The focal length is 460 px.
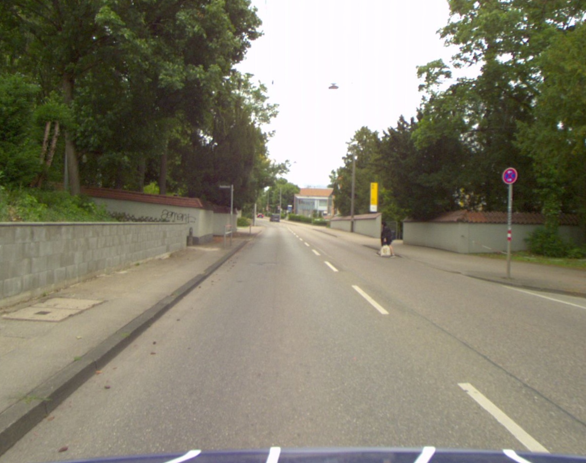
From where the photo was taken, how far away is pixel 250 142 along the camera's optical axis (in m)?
26.2

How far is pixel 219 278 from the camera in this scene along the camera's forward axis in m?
12.6

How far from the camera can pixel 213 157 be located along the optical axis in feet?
77.1

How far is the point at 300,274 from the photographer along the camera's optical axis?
13.1 meters

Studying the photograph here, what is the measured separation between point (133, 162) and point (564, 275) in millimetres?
15398

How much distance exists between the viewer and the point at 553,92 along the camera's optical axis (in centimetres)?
1185

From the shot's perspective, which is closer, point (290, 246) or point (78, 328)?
point (78, 328)

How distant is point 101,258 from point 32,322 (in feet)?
13.3

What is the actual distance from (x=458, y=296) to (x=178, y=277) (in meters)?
6.60

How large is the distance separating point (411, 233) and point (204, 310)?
22.7 m

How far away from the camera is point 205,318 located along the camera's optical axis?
25.0ft

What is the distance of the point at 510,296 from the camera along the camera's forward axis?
1012 cm

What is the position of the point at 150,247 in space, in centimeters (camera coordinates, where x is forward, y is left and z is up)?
(1399, 446, -49)

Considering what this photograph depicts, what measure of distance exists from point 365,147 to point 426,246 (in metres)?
34.2

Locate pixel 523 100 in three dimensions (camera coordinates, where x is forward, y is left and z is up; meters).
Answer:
(24.15, -11.97, 6.87)

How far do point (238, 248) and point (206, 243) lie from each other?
9.46 ft

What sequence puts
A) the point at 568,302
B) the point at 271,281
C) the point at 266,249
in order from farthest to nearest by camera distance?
the point at 266,249, the point at 271,281, the point at 568,302

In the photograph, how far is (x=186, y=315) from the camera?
7.83m

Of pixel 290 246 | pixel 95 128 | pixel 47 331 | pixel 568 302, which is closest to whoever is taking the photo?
pixel 47 331

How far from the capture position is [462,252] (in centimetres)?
2144

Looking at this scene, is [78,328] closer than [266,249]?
Yes

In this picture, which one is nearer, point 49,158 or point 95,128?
point 49,158

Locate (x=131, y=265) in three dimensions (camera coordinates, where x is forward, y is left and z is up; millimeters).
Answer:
(12233, 4410, -916)
